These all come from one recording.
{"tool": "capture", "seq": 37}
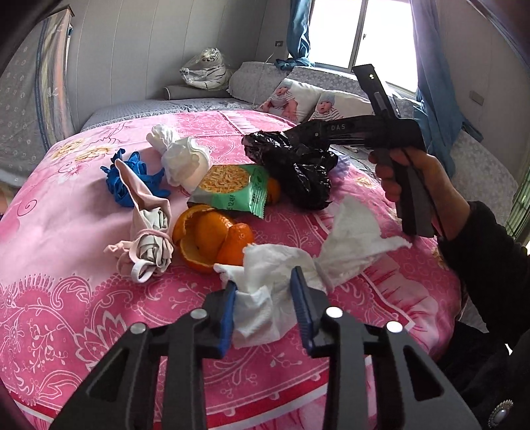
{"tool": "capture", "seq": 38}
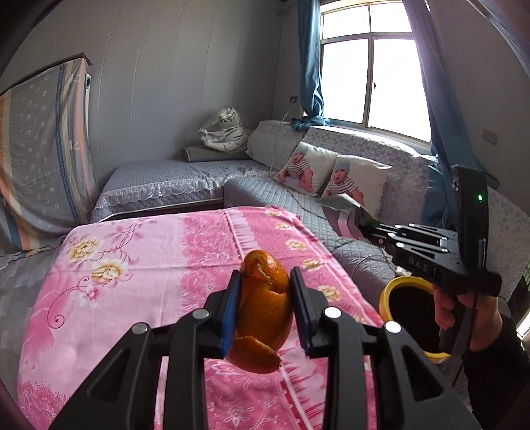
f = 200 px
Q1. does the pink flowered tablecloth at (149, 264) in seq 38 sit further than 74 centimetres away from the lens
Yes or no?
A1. No.

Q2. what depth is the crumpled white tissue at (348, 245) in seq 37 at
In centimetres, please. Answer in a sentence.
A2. I'd estimate 13.4 centimetres.

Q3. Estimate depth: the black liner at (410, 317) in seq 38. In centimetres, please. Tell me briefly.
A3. Looks like 43.3 centimetres.

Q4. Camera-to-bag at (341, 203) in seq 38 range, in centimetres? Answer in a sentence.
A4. The depth is 20.3 centimetres.

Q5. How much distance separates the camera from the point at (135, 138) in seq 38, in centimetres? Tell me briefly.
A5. Looks like 170.9 centimetres.

